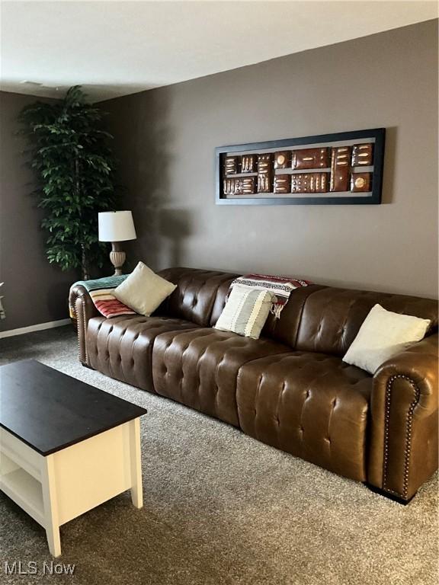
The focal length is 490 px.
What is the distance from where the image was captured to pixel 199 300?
3854mm

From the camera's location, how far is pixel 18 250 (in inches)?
194

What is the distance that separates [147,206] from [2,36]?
2110 millimetres

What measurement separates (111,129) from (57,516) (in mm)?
4084

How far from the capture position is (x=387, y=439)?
223 cm

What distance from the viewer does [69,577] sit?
184 cm

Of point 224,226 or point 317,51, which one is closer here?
point 317,51

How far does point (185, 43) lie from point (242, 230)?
58.2 inches

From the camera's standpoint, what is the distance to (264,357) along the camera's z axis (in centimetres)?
292

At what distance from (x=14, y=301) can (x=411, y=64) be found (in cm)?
407

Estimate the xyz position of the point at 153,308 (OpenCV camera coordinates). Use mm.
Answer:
(-524, 130, 3918)

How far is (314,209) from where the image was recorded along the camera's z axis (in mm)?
3570

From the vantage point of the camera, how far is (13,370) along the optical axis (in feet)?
8.82

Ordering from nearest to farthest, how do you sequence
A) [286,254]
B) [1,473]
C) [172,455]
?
[1,473]
[172,455]
[286,254]

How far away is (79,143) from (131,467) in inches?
138

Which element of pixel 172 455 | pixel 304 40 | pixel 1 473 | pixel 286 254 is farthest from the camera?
pixel 286 254

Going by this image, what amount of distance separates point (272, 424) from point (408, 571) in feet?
3.18

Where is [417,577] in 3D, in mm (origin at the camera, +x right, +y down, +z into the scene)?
(735, 1058, 1831)

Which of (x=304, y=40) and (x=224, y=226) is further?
(x=224, y=226)

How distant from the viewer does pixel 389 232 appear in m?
3.21

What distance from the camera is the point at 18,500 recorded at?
2123 mm

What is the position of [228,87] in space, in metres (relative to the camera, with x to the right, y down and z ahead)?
(0.07, -1.66, 3.97)

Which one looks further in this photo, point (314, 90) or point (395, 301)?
point (314, 90)
